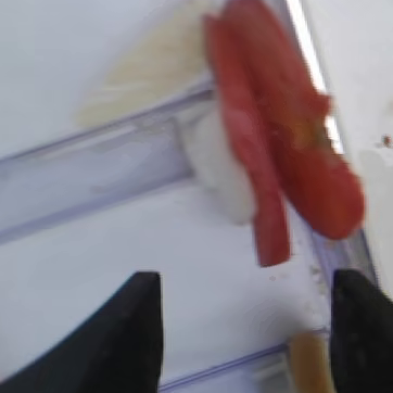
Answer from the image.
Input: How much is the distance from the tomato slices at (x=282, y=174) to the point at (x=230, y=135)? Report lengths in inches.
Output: 1.0
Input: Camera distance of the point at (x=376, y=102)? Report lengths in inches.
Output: 8.6
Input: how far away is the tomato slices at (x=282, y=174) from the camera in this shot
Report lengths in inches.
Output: 7.2
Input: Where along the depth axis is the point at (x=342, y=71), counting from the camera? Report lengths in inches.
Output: 8.4
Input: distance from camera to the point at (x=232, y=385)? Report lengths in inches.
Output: 10.9
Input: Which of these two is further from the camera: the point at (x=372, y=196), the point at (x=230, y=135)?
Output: point at (x=372, y=196)
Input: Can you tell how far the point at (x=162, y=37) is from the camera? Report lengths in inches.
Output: 8.2
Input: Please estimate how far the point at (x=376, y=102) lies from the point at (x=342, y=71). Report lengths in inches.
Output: 0.8
